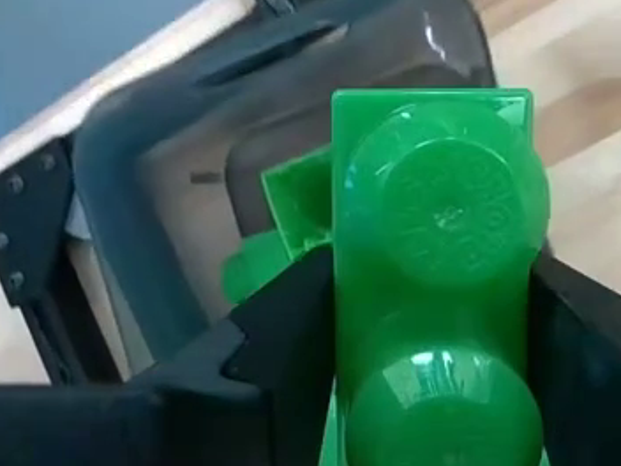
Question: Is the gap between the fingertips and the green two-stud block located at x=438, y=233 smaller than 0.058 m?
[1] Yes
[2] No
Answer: [1]

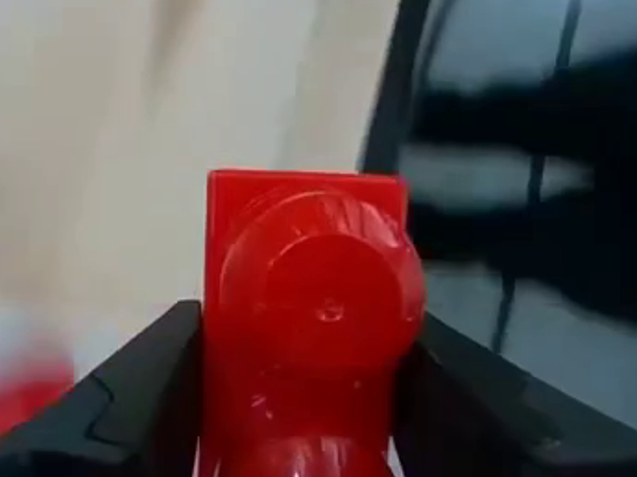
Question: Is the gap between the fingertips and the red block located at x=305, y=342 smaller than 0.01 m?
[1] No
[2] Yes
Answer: [1]

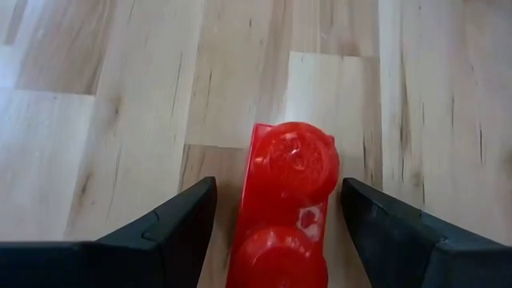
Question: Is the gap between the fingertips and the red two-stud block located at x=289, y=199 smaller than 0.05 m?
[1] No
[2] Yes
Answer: [2]

